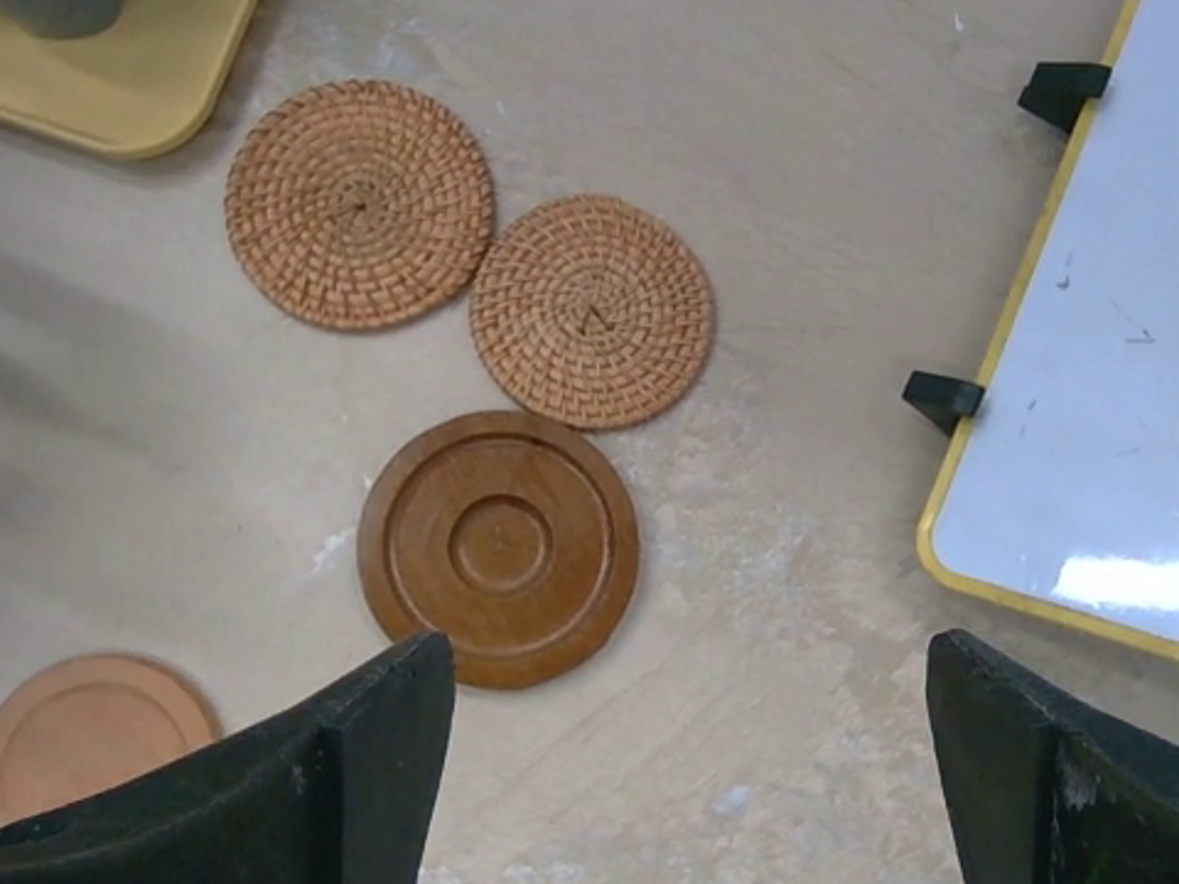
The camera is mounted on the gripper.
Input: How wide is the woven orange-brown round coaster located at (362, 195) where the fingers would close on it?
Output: Roughly 4 inches.
